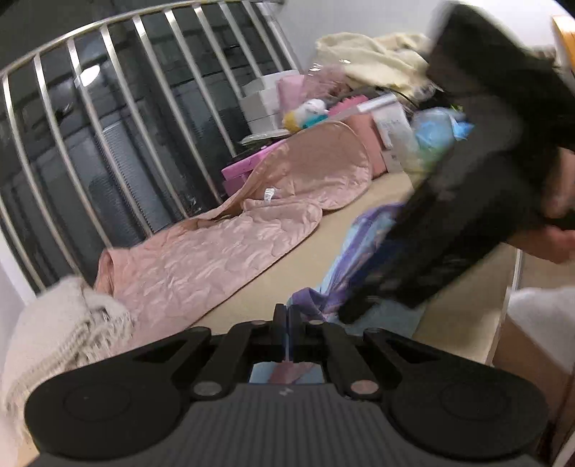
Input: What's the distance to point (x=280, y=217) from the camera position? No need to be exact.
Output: 52 centimeters
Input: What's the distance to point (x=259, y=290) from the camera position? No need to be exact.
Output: 33 centimeters
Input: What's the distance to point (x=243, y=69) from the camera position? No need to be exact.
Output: 93 centimeters
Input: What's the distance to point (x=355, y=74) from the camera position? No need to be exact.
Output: 65 centimeters
